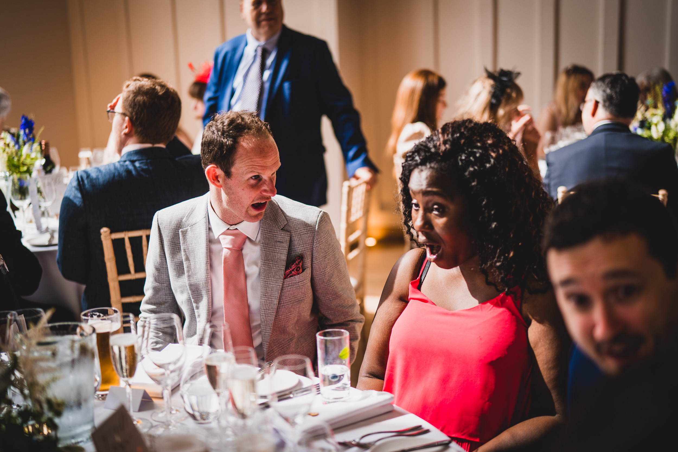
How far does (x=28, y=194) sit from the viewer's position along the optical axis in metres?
2.99

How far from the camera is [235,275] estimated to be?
1.84 m

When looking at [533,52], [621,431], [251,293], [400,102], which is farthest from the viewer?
[533,52]

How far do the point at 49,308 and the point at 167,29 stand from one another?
4679mm

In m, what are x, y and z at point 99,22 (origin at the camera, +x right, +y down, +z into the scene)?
(-2.81, -2.39, 6.72)

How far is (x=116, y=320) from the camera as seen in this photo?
129 centimetres

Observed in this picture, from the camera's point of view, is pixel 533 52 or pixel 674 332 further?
pixel 533 52

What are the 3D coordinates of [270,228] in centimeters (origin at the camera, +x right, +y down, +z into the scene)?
(-22, 1, 186)

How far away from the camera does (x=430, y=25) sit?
239 inches

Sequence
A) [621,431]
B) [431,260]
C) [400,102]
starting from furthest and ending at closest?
[400,102], [431,260], [621,431]

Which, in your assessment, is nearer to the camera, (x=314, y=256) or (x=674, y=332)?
(x=674, y=332)

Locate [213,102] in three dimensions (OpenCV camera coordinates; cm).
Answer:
(-83, -81, 378)

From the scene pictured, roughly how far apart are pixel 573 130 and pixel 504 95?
1.34m

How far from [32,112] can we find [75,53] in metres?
1.01

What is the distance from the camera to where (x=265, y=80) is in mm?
3592

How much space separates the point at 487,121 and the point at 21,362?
1256 mm

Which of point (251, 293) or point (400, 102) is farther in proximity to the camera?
point (400, 102)

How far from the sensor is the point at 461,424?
1433 mm

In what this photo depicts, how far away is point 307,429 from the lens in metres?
0.86

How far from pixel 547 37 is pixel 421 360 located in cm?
509

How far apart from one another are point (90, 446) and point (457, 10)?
582 cm

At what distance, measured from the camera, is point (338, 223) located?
6.28 meters

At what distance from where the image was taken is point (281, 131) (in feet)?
11.9
